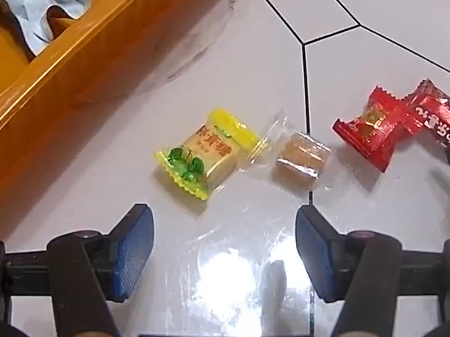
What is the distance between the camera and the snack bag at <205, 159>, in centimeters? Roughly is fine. 20
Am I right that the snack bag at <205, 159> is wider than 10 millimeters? Yes
